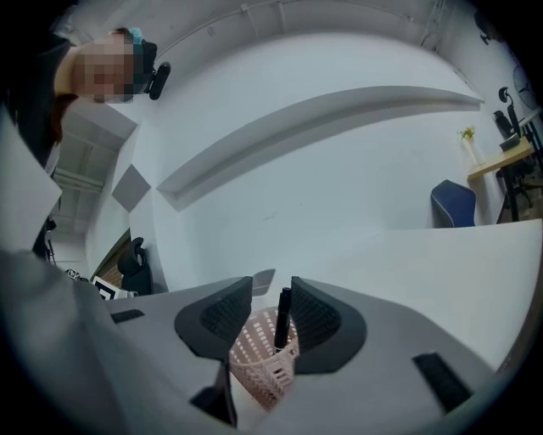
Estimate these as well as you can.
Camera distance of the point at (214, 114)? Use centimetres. Around 63.4 cm
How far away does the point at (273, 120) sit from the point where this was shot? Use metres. Around 0.594 m
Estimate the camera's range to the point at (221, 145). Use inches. Around 25.0 in
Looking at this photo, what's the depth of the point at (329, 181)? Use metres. Around 0.608 m
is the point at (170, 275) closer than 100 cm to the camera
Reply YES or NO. YES
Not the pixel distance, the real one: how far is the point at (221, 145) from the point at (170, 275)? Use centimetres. Around 78.0 cm
